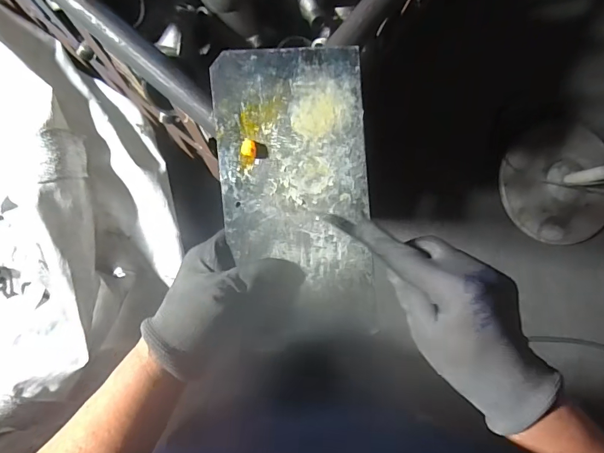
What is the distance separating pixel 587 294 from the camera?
49.13 inches

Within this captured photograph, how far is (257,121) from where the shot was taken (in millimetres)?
321

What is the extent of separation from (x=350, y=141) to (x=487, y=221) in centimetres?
101.3

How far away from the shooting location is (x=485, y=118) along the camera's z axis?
119.9cm

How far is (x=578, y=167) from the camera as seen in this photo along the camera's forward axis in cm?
118.2

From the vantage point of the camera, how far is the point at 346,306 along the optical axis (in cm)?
34.1

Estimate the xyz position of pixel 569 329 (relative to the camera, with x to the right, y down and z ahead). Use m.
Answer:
(0.828, 0.317, 1.258)

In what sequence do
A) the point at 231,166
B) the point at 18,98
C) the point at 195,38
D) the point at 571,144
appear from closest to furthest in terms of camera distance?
the point at 231,166 < the point at 195,38 < the point at 18,98 < the point at 571,144

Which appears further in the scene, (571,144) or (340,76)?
(571,144)

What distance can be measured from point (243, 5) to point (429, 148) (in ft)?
2.547

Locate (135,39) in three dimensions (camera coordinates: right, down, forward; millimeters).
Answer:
(-162, -182, 396)

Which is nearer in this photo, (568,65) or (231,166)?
(231,166)

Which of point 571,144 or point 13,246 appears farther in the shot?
point 571,144

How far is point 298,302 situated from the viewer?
0.330m

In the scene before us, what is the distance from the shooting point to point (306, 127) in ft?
1.074

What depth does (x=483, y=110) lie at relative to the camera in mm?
1191

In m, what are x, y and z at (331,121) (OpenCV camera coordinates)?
(0.024, -0.085, 0.330)

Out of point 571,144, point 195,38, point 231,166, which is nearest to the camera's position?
point 231,166

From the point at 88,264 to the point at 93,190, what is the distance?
0.154 m

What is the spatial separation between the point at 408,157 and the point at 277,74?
35.67 inches

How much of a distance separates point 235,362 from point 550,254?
122.2cm

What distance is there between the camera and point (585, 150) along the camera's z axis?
46.48 inches

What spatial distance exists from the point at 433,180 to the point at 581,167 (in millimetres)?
437
